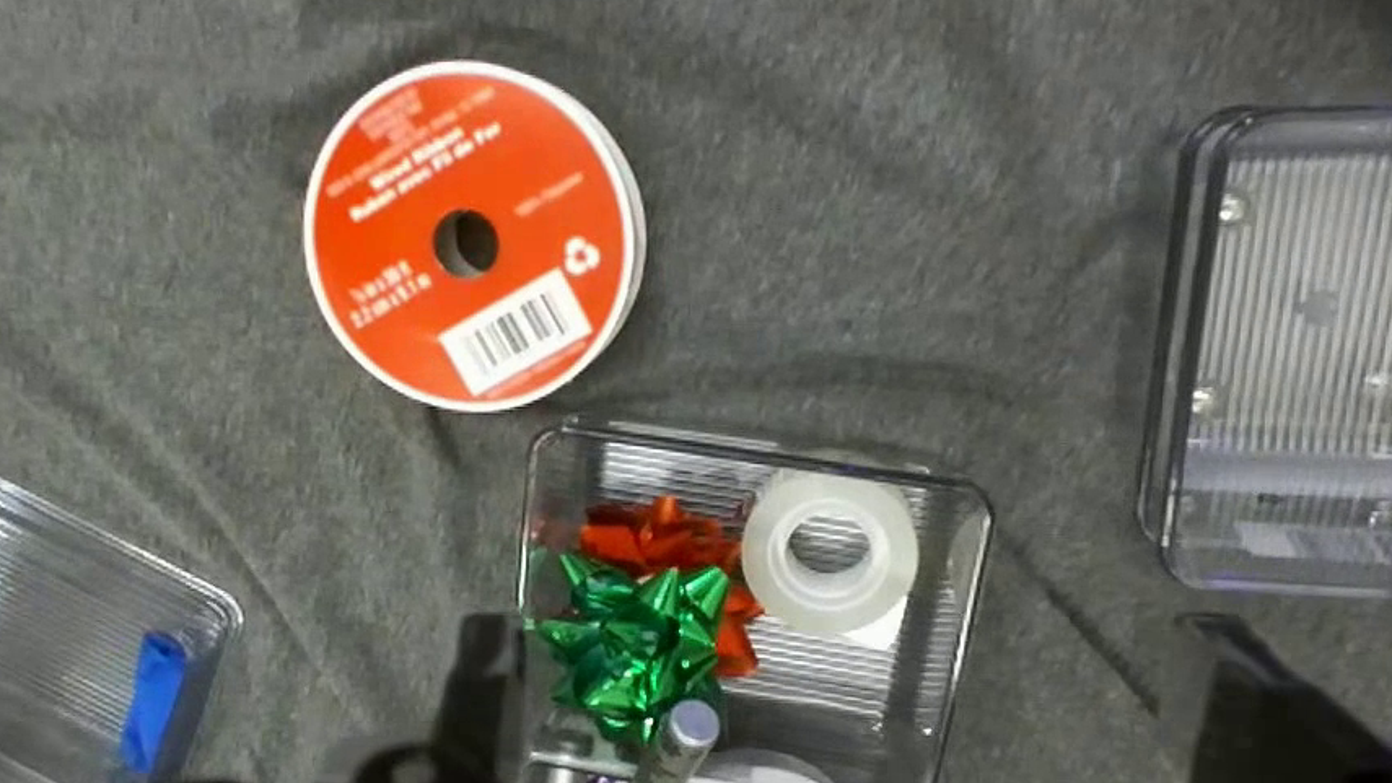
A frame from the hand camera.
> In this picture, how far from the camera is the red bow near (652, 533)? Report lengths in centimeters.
37.6 cm
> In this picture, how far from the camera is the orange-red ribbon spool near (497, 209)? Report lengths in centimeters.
34.8 cm
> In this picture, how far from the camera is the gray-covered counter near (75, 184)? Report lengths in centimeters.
39.4 cm
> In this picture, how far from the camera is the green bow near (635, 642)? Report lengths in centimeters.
35.8 cm
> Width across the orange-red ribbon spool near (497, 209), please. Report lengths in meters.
0.104 m
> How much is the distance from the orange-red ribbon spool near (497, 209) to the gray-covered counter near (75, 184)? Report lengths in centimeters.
15.3 cm
